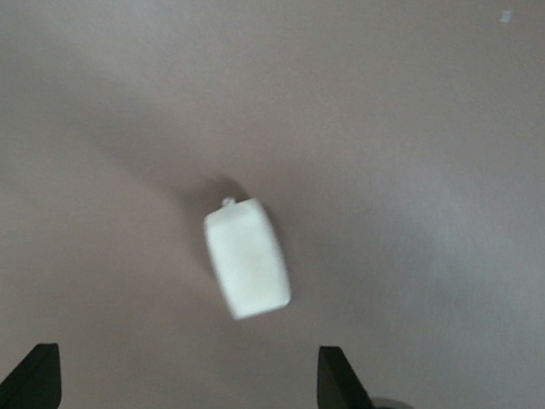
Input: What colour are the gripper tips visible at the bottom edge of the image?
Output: Black or very dark
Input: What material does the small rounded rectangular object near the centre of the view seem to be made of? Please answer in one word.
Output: Plastic
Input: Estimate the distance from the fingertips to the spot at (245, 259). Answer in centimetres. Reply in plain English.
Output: Something like 9.5 centimeters.
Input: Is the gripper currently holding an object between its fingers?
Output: No, it is not.
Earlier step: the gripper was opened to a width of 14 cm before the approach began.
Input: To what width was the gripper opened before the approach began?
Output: The gripper was opened to a width of 14 cm.
